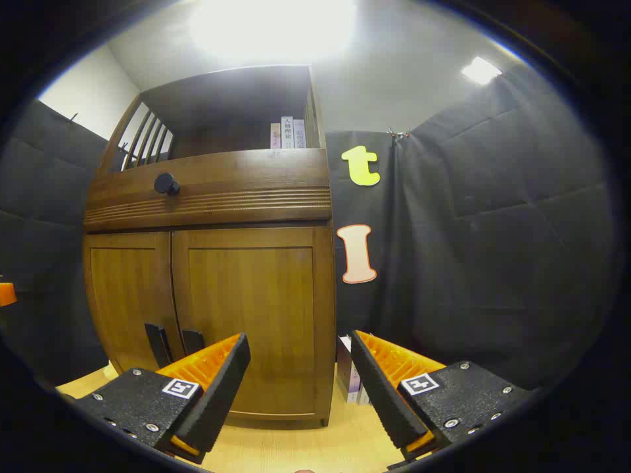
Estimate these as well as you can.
So how far away from us is the shoe cabinet @ column 208, row 290 in this picture (cm)? Digits only. -> 30.8
distance from camera to pixel column 316, row 276 (cm)? Digits only. -> 32.8
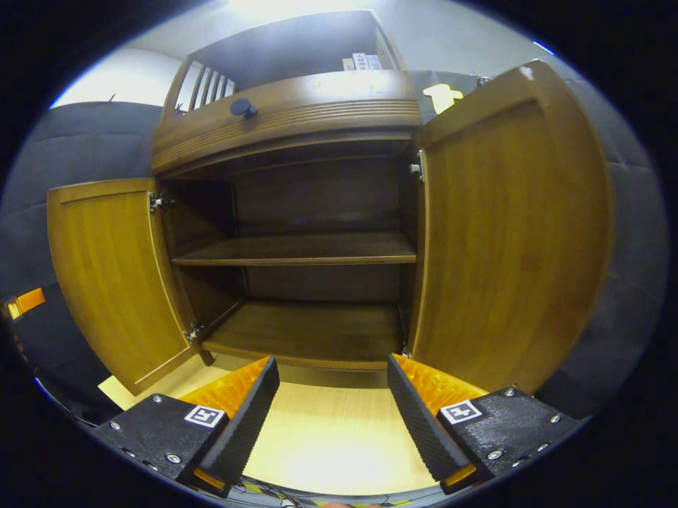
So how far away from us is the drawer knob @ column 243, row 107 in this picture (cm)? Digits only. -> 29.2
distance from camera to pixel column 418, row 322 (cm)? Digits only. -> 38.3
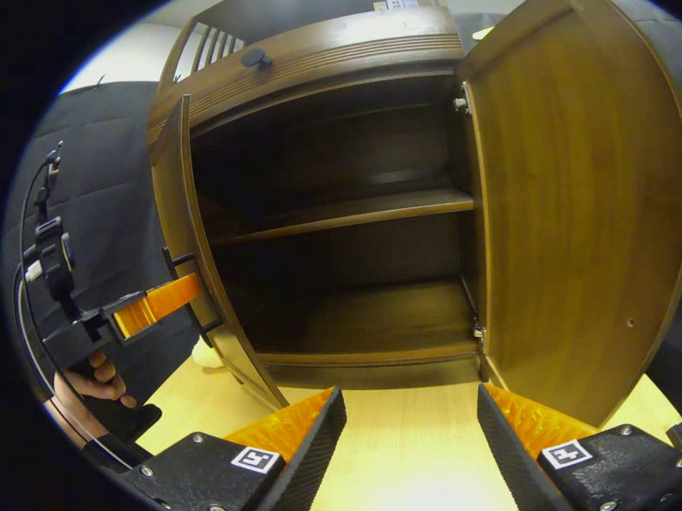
So how far away from us is pixel column 315, row 462 in this picture (cm)? Digits only. -> 8.3
distance from camera to pixel column 309, row 447 (cm)? Digits only. -> 8.3
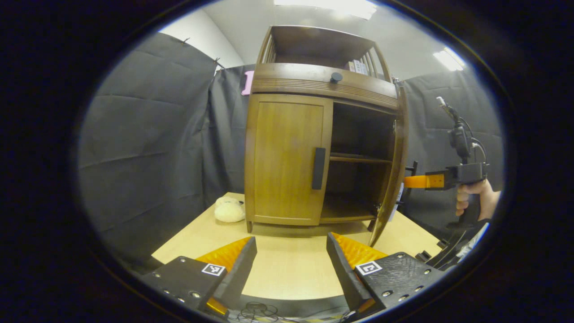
So how far away from us is the soft toy @ column 229, row 210 in this picture (cm)? Digits only. -> 63.7
distance from camera to the shoe cabinet @ column 320, row 134 (cm)? Digits only. -> 46.7
